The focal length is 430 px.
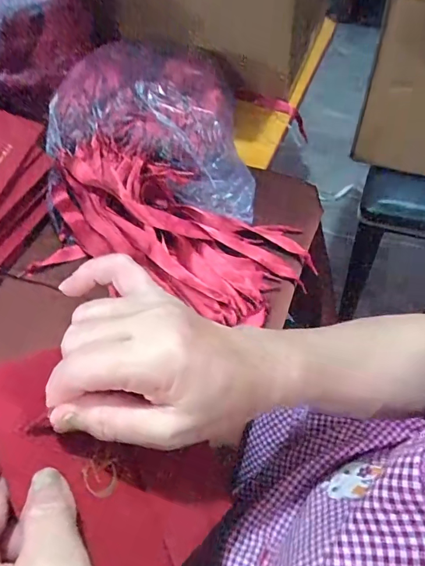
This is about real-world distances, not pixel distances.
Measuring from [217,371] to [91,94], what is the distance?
1.696ft

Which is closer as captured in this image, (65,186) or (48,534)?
(48,534)

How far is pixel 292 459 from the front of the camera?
1.376 ft

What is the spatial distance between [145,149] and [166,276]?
0.22 metres

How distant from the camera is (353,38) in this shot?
60.03 inches

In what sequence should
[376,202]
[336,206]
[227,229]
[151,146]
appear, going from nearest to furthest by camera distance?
[227,229] < [151,146] < [376,202] < [336,206]

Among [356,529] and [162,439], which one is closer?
[162,439]

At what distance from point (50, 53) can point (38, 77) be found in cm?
4.7

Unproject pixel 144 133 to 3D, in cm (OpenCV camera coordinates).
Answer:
(-9.4, -20.7, 59.9)

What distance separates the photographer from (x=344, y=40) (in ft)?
5.12

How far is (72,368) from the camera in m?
0.20

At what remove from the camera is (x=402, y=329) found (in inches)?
13.48

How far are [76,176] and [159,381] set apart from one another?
40.1 cm

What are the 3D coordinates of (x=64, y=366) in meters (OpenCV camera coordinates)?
(-0.068, 0.039, 0.200)

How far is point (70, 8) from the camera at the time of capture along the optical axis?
0.62 meters

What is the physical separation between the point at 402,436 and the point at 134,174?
1.363 feet

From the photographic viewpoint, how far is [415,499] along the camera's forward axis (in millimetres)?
224

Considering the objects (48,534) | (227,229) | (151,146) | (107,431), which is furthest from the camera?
(151,146)

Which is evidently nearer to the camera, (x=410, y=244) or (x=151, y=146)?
(x=151, y=146)

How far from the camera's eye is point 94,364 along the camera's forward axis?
19.8 centimetres

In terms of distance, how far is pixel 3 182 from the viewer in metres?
0.51

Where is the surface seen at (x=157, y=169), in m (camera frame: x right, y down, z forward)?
(-0.069, -0.143, 0.546)

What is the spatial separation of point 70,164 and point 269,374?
42.0 cm
